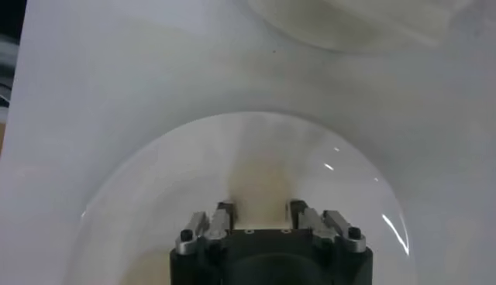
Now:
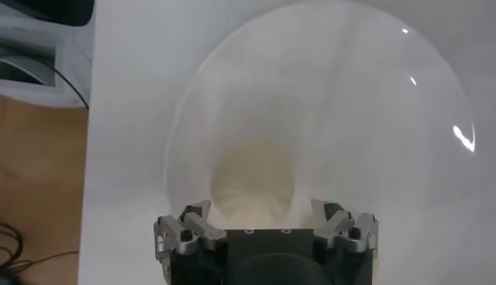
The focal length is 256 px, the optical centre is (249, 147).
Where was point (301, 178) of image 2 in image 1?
out of view
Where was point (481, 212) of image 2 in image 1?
out of view
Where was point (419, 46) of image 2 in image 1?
[353, 160]
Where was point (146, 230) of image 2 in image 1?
out of view
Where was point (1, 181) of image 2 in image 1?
out of view
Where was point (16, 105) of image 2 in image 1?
out of view
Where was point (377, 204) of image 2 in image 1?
out of view
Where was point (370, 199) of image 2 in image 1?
out of view
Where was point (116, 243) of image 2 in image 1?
out of view
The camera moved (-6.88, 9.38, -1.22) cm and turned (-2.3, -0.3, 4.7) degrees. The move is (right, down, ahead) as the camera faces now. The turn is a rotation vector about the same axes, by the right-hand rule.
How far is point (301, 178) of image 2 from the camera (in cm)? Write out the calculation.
In image 1: out of view, so can't triangulate
Depth by eye ≈ 25.4 cm
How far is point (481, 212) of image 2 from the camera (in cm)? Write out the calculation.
In image 1: out of view, so can't triangulate
Depth by eye ≈ 28.4 cm
